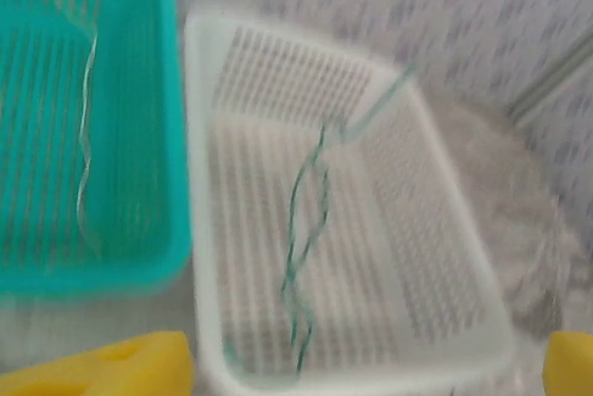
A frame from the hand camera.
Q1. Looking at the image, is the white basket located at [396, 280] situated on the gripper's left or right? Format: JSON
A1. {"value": "right"}

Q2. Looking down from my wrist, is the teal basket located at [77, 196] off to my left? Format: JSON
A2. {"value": true}

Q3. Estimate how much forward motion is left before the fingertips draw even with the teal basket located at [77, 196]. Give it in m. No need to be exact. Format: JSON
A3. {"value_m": 0.26}

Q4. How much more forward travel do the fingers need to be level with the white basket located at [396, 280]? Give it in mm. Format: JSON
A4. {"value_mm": 327}

